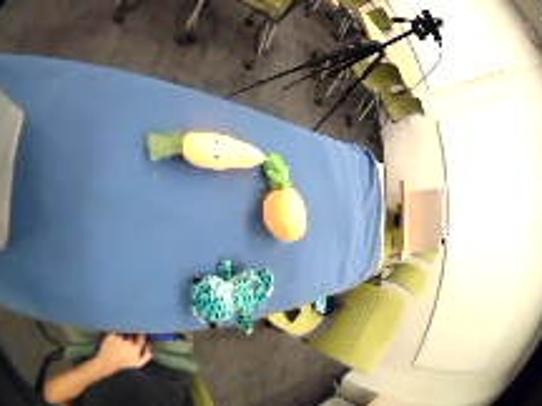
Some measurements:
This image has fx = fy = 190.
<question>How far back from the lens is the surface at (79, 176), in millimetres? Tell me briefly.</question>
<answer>194 mm from the camera.</answer>
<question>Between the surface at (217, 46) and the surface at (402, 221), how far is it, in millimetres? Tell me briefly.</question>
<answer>Around 1821 mm, point to point.</answer>
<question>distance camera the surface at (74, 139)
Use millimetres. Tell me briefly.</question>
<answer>About 183 mm.</answer>
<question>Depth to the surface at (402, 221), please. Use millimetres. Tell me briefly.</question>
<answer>1107 mm, roughly.</answer>
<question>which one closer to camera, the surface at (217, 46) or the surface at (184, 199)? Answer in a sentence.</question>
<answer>Pretty sure it's the surface at (184, 199).</answer>
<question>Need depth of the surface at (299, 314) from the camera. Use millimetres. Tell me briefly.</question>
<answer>Around 980 mm.</answer>
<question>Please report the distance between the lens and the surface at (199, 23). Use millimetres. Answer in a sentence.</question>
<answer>Its depth is about 1015 mm.</answer>
